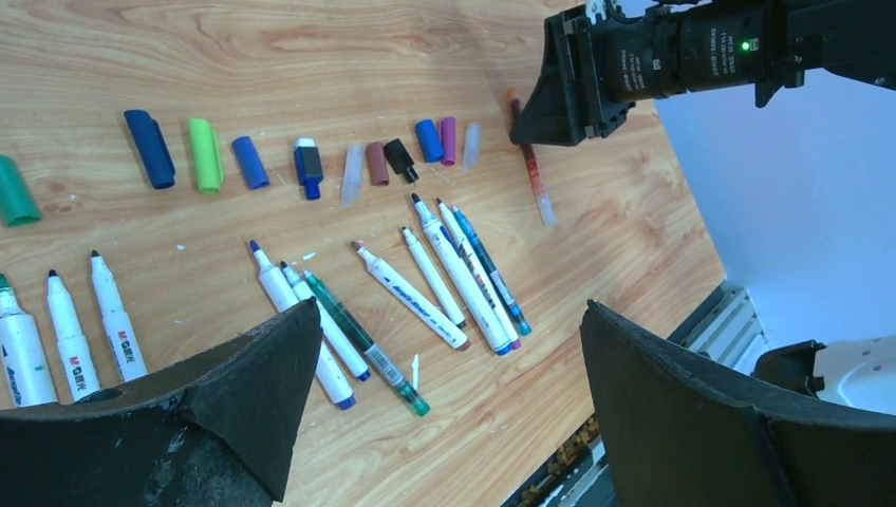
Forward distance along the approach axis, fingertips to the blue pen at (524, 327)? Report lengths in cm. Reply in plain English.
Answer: Roughly 11.0 centimetres ahead of the tips.
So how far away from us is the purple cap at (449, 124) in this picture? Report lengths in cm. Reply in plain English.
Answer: About 37.8 centimetres.
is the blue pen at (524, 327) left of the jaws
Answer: No.
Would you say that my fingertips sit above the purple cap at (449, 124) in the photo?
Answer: No.
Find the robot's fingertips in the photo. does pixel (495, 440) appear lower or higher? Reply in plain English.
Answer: In the photo, pixel (495, 440) appears lower than the robot's fingertips.
